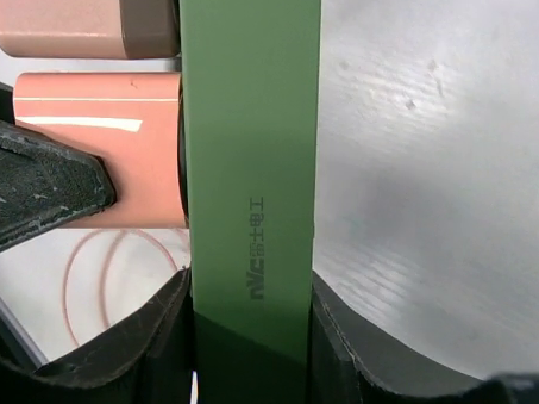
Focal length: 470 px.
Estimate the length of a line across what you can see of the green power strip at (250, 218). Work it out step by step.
Actual size ≈ 2.7 cm
Opposite edges: (189, 218), (312, 218)
Size in the image = 312 - 189 = 123 px
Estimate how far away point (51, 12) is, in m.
0.107
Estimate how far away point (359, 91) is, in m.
0.227
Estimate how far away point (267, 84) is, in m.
0.093
